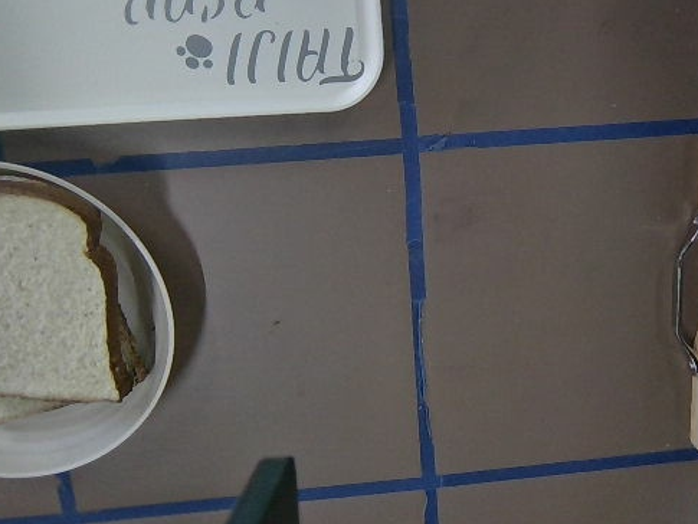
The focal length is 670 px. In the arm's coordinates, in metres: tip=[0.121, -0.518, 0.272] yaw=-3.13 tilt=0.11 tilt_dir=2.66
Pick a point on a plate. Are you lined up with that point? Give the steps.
Plate: pixel (61, 439)
Where the gripper would land: (424, 248)
Offset right in the image ≈ -0.237 m
Offset up in the image ≈ -0.116 m
Image right, in the arm's axes = (cos(yaw), sin(yaw)) = (cos(-3.13), sin(-3.13)) = (-1.000, -0.012)
Image up, in the arm's axes = (-sin(yaw), cos(yaw)) = (0.012, -1.000)
Move = offset right × image right + offset up × image up = -0.237 × (-1.000, -0.012) + (-0.116) × (0.012, -1.000) = (0.236, 0.119) m
New position = tip + move = (0.121, -0.518) + (0.236, 0.119) = (0.357, -0.399) m
Length of the move = √(0.236² + 0.119²) = 0.264 m
Lined up (within 0.02 m)? 0.264 ≥ 0.02, so no
